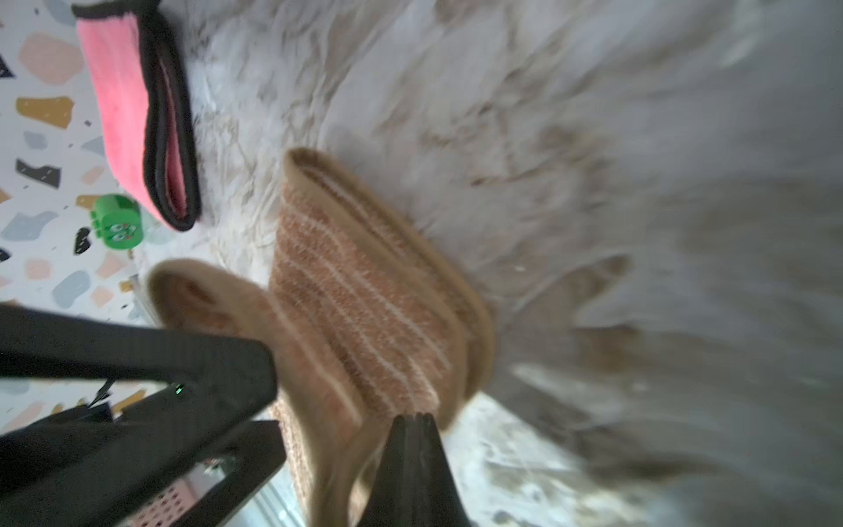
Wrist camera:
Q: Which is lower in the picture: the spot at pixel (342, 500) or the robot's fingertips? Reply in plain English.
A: The spot at pixel (342, 500) is lower in the picture.
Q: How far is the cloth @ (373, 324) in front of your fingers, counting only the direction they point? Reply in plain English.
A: The approach depth from the fingertips to the cloth @ (373, 324) is about 2.1 cm.
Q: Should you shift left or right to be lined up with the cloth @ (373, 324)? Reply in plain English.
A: From the hand's current position, the cloth @ (373, 324) is to the left.
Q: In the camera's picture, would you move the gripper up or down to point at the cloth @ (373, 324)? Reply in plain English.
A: For the fingers to point right at the cloth @ (373, 324), the wrist-cam view says move up.
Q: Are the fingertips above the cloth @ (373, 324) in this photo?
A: No.
